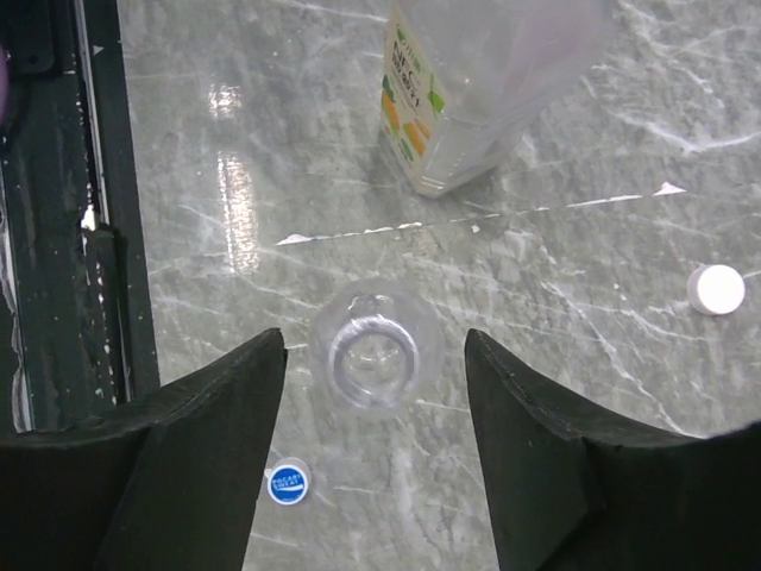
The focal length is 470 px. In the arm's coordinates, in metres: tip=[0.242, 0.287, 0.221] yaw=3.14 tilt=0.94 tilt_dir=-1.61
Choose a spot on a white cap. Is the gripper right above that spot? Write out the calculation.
White cap: at (715, 286)
Going straight down, the gripper lands at: (371, 325)
Offset right in the picture ≈ 0.267 m
Offset up in the picture ≈ 0.029 m
Picture right, in the arm's axes = (cos(yaw), sin(yaw)) = (cos(3.14), sin(3.14)) = (-1.000, 0.002)
Picture up, in the arm's axes = (-sin(yaw), cos(yaw)) = (-0.002, -1.000)
Move = offset right × picture right + offset up × picture up = 0.267 × (-1.000, 0.002) + 0.029 × (-0.002, -1.000) = (-0.267, -0.028) m
Target = tip + move = (0.242, 0.287) + (-0.267, -0.028) = (-0.025, 0.259) m
Distance to move = √((-0.267)² + (-0.028)²) = 0.268 m
Lined up (within 0.02 m)? 0.268 ≥ 0.02, so no
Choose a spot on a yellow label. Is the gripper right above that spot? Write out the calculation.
Yellow label: at (413, 100)
Going straight down, the gripper lands at: (371, 325)
Offset right in the picture ≈ 0.021 m
Offset up in the picture ≈ 0.120 m
Picture right, in the arm's axes = (cos(yaw), sin(yaw)) = (cos(3.14), sin(3.14)) = (-1.000, 0.002)
Picture up, in the arm's axes = (-sin(yaw), cos(yaw)) = (-0.002, -1.000)
Move = offset right × picture right + offset up × picture up = 0.021 × (-1.000, 0.002) + 0.120 × (-0.002, -1.000) = (-0.021, -0.120) m
Target = tip + move = (0.242, 0.287) + (-0.021, -0.120) = (0.221, 0.167) m
Distance to move = √((-0.021)² + (-0.120)²) = 0.122 m
Lined up (within 0.02 m)? 0.122 ≥ 0.02, so no
